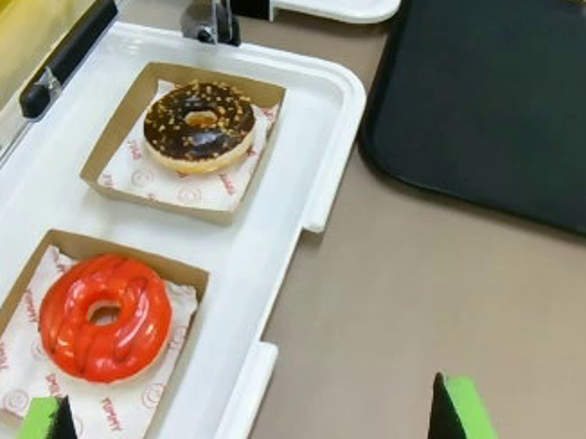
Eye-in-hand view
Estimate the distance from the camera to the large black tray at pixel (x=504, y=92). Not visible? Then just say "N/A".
0.604 metres
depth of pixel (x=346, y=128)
0.539 metres
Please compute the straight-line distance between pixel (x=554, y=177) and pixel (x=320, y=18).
0.288 metres
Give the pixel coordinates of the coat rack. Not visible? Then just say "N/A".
N/A
